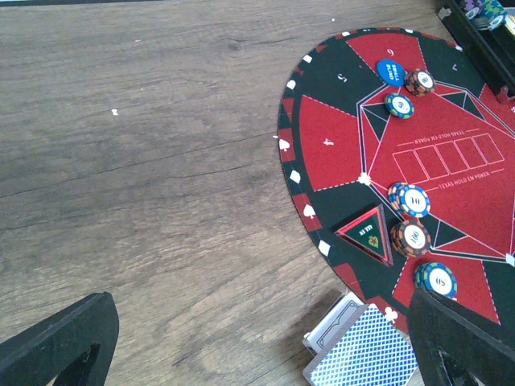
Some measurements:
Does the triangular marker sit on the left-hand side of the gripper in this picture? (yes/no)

No.

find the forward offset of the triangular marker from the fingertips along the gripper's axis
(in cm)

22.1 cm along the approach axis.

